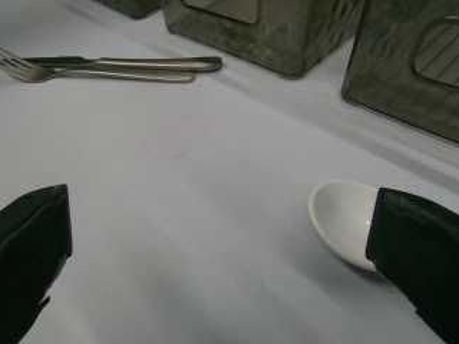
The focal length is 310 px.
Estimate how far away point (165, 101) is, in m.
0.23
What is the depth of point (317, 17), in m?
0.20
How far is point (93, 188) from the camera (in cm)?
18.5
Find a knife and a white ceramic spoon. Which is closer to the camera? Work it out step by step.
Knife: pixel (205, 63), depth ≈ 24.3 cm
White ceramic spoon: pixel (343, 198), depth ≈ 14.3 cm
Comparison: 14.3 < 24.3
Closer to the camera: white ceramic spoon
